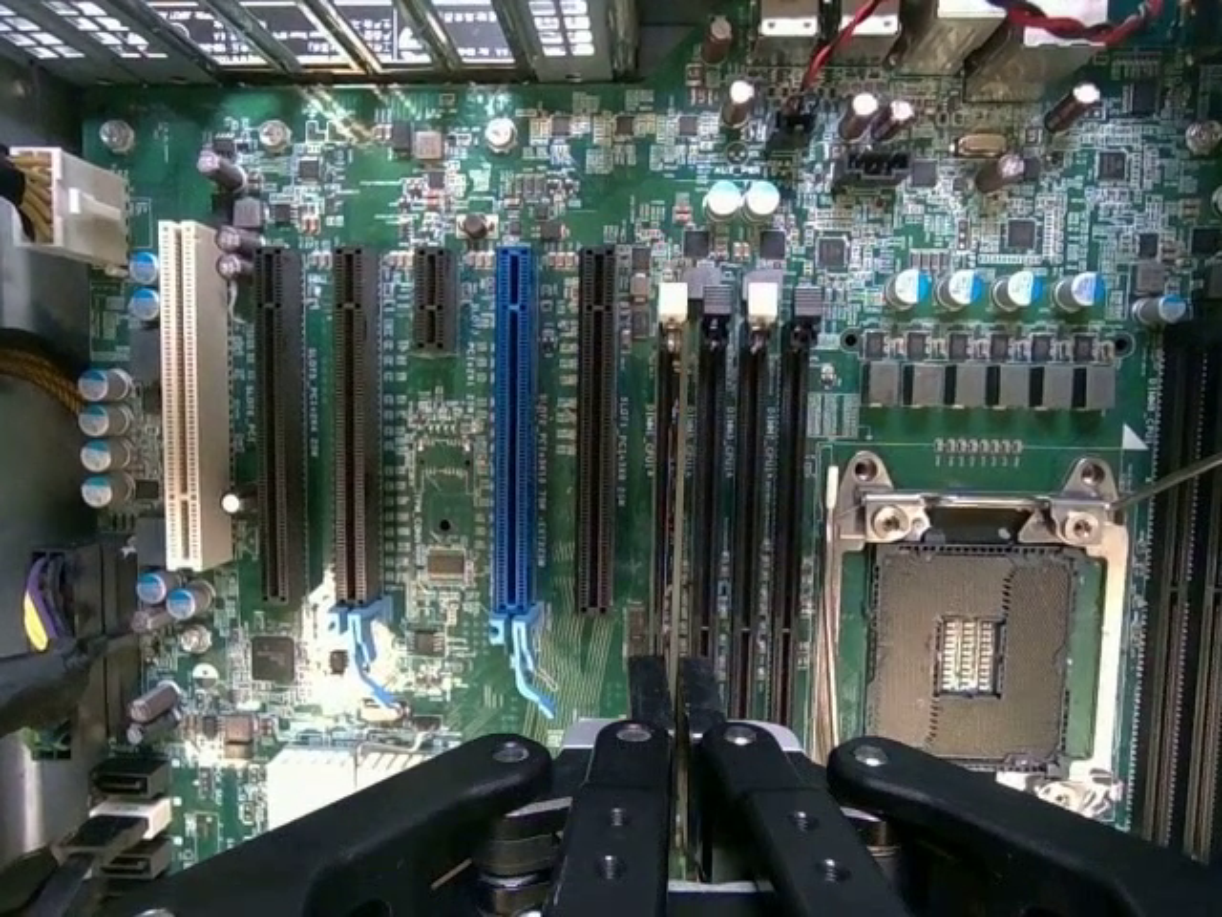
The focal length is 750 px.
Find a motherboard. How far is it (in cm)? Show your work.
Position in the image: (545, 383)
Edges: (125, 448), (1157, 406)
Apparent span = √((1157 − 125)² + (448 − 406)²) = 1033 px
Actual span ≈ 26.3 cm
Depth = focal length × actual span ÷ apparent span = 750 × 26.3 ÷ 1033 = 19.1 cm
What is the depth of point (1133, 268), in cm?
18.1
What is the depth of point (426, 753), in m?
0.199
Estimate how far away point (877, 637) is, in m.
0.191
